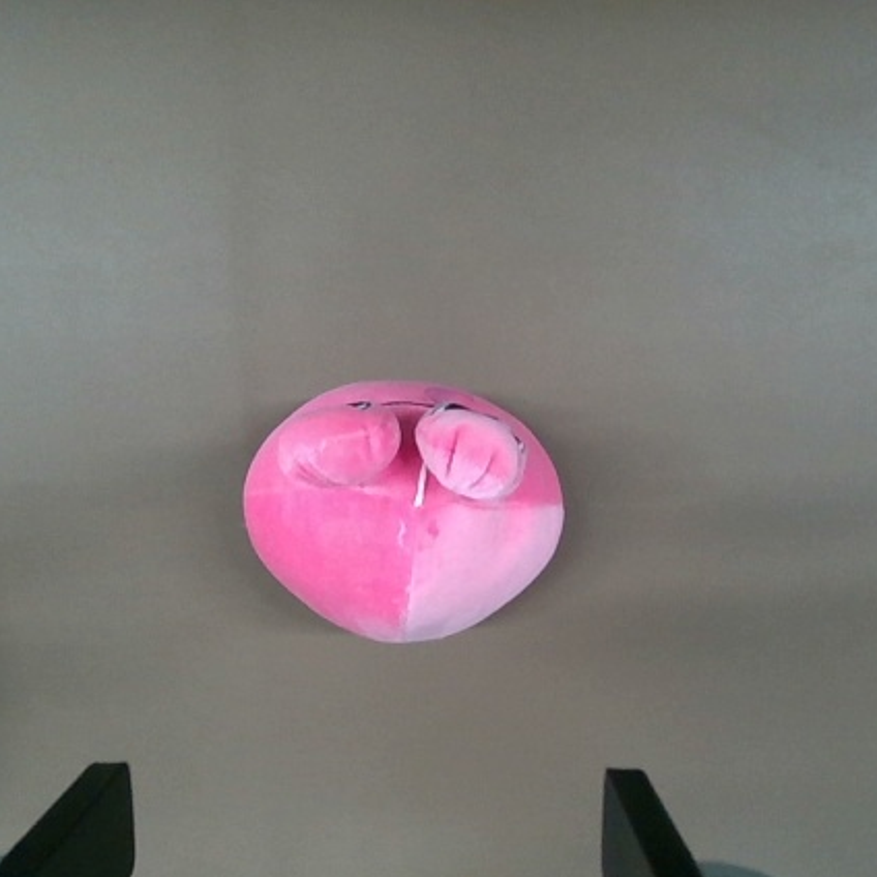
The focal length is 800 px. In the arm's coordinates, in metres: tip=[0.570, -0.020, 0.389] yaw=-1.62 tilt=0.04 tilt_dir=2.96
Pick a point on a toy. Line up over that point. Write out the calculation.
Toy: pixel (404, 503)
Where the gripper would land: (405, 542)
Offset right in the picture ~ 0.000 m
Offset up in the picture ~ 0.020 m
Picture right, in the arm's axes = (cos(yaw), sin(yaw)) = (cos(-1.62), sin(-1.62)) = (-0.049, -0.999)
Picture up, in the arm's axes = (-sin(yaw), cos(yaw)) = (0.999, -0.049)
Move = offset right * picture right + offset up * picture up = 0.000 * (-0.049, -0.999) + 0.020 * (0.999, -0.049) = (0.020, -0.001) m
New position = tip + move = (0.570, -0.020) + (0.020, -0.001) = (0.590, -0.021) m
Length of the move = sqrt(0.020**2 + (-0.001)**2) = 0.02002 m
Lined up before moving (within 0.02 m)? 0.02002 >= 0.02, so no
